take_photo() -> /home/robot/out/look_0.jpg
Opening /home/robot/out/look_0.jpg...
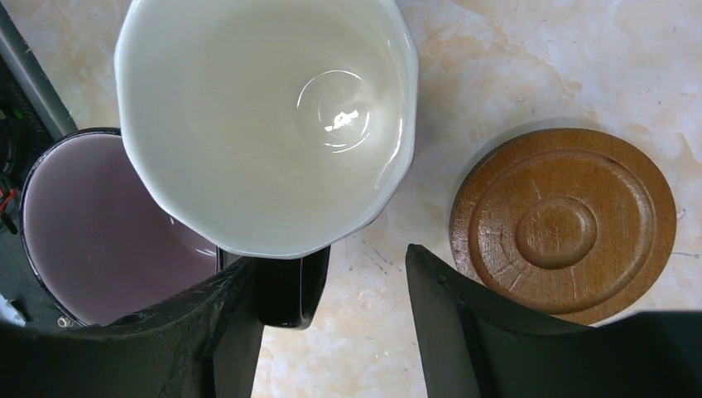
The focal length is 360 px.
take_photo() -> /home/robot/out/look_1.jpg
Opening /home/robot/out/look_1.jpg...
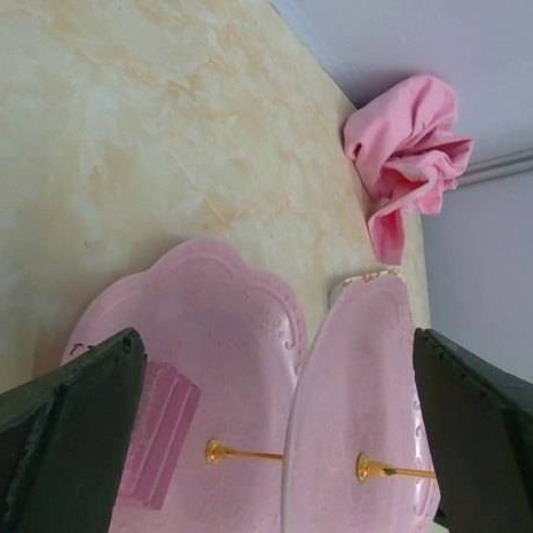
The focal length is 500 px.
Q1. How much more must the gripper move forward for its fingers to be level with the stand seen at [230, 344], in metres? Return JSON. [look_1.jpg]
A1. {"estimate_m": 0.102}

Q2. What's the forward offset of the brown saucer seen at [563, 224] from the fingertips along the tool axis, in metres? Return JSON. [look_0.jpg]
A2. {"estimate_m": 0.031}

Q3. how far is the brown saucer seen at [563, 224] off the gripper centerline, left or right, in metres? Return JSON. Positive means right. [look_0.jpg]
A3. {"right_m": 0.116}

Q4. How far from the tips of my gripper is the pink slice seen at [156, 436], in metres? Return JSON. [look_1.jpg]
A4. {"estimate_m": 0.122}

